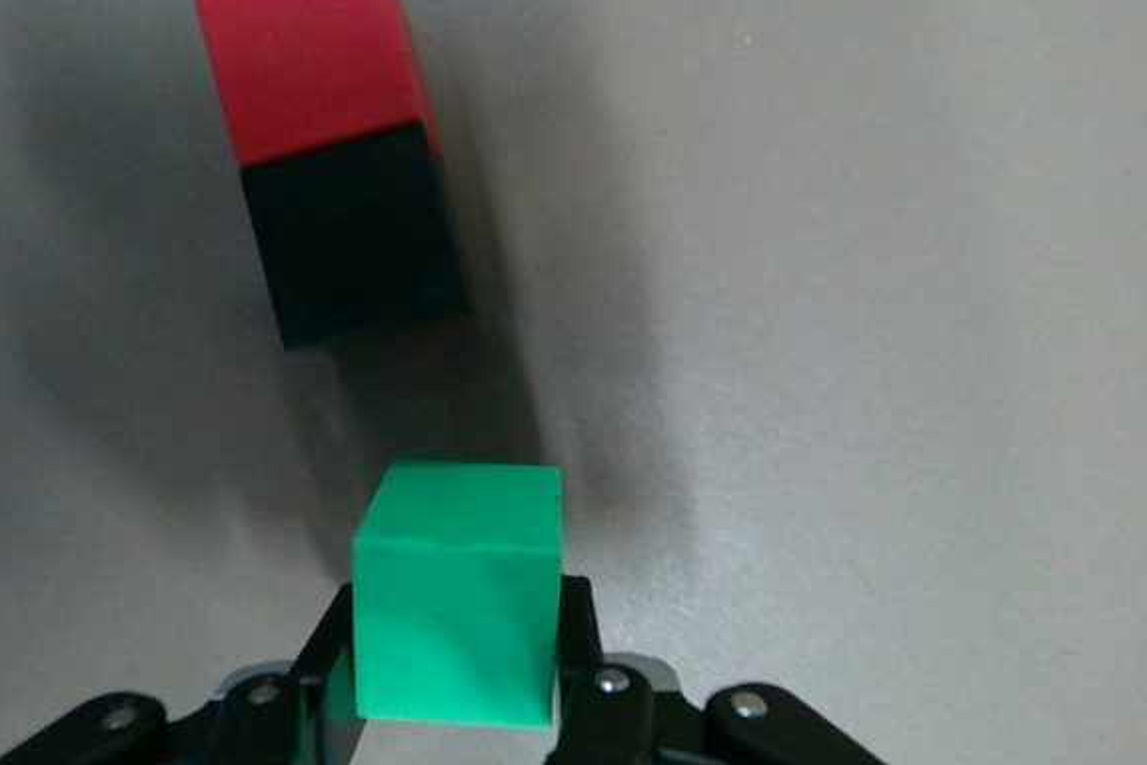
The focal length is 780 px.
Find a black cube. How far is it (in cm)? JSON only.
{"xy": [358, 234], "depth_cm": 13.5}
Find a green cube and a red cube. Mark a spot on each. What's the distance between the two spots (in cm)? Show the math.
Green cube: pixel (460, 596), depth ≈ 12.7 cm
Red cube: pixel (308, 46), depth ≈ 13.4 cm
Gap in the image plane ≈ 9.7 cm
Depth gap = 13.4 − 12.7 = 0.7 cm
Straight-line distance = √(gap in the image plane² + depth gap²) = √(9.7² + 0.7²) = 9.7 cm
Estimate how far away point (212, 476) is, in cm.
16.9
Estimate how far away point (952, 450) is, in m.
0.171
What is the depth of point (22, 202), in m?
0.169
